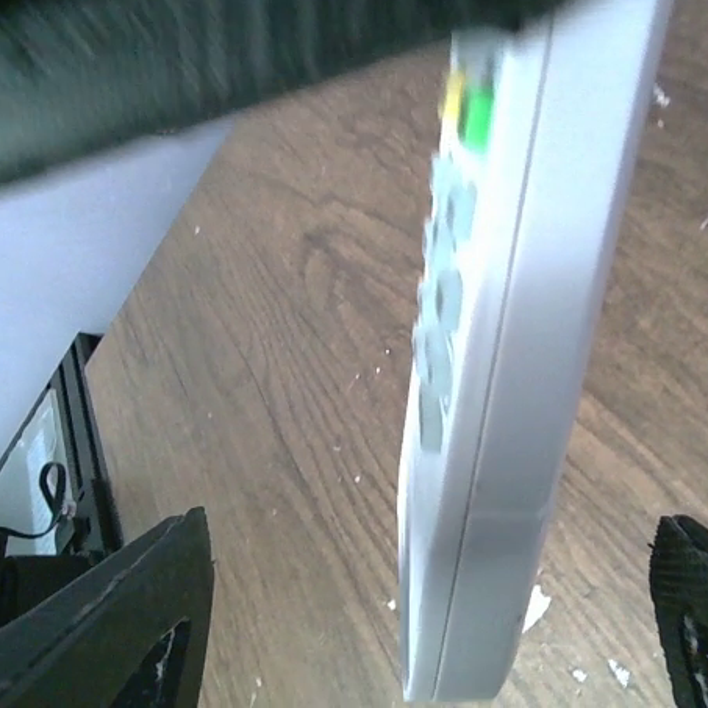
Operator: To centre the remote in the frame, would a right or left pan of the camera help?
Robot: Right.
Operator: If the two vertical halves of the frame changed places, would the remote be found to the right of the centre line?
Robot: No.
